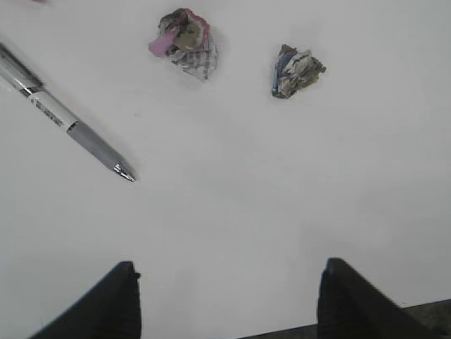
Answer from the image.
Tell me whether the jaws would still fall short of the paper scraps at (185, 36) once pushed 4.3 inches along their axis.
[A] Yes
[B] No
[A] Yes
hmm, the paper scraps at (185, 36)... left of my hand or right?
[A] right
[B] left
[B] left
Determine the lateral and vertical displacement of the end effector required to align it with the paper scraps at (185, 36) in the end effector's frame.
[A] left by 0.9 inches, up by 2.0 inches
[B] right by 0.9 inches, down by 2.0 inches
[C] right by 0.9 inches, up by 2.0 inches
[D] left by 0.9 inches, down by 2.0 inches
[A] left by 0.9 inches, up by 2.0 inches
